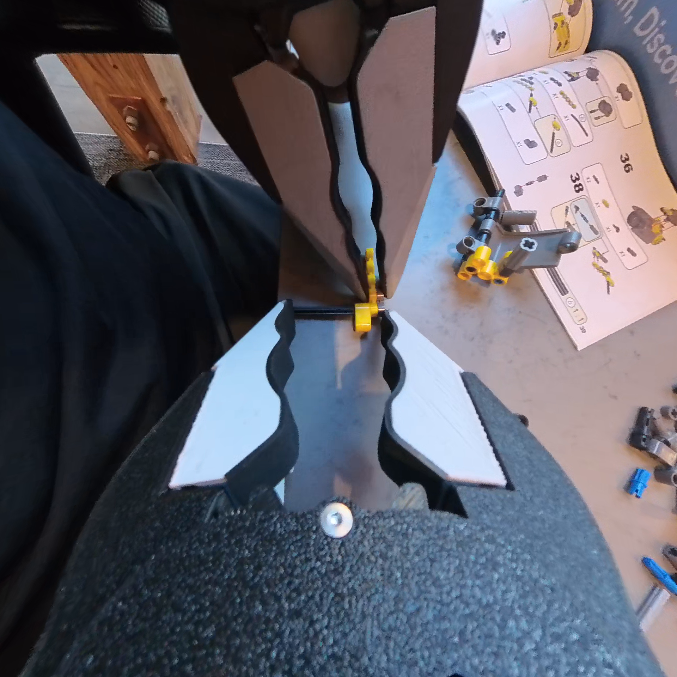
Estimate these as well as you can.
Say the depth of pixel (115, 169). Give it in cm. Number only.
87.6
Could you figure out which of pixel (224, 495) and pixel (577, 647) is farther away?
pixel (224, 495)
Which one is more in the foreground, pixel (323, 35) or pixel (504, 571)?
pixel (504, 571)
